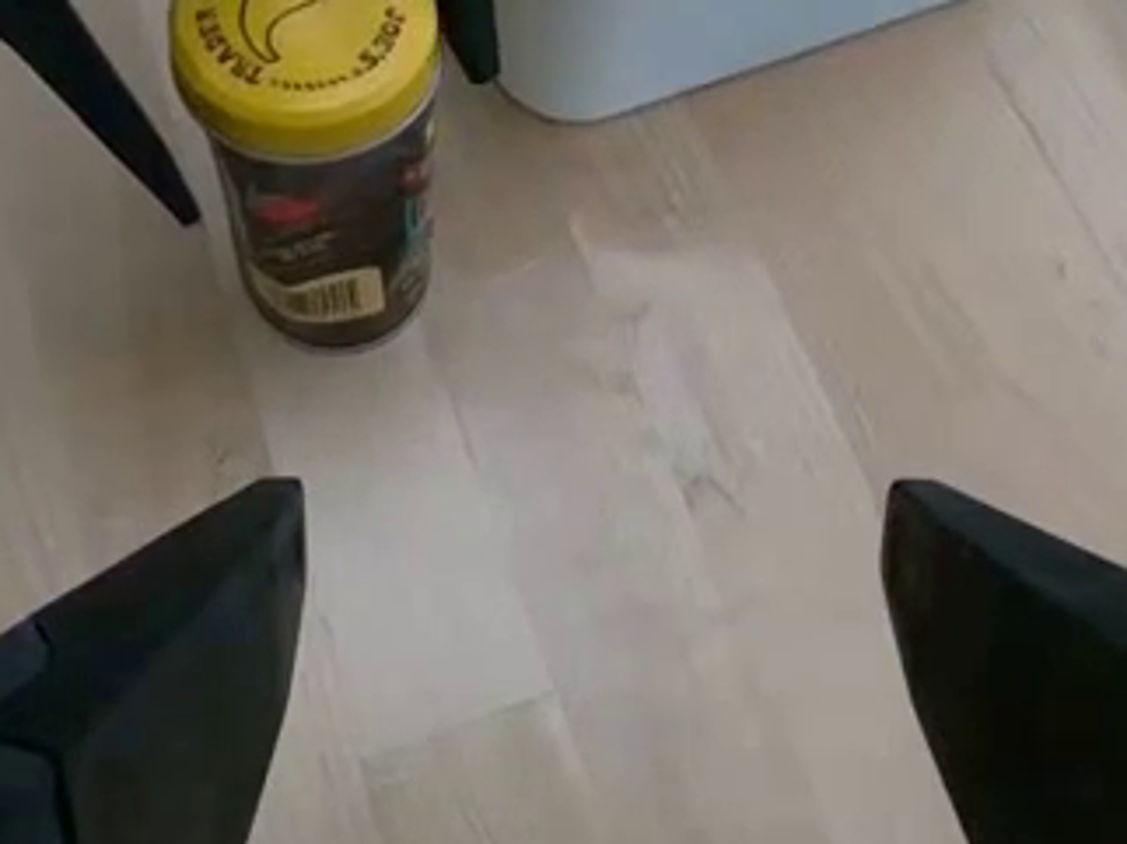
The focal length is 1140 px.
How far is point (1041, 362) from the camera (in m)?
0.304
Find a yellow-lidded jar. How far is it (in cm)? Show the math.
Position in the image: (309, 40)
Endpoints: (208, 131), (432, 131)
Apparent size = 432 - 208 = 224 px
Actual size ≈ 4.1 cm
Depth = focal length × actual size / apparent size = 1140 × 4.1 / 224 = 20.9 cm
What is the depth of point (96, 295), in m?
0.293
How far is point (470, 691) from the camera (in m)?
0.261
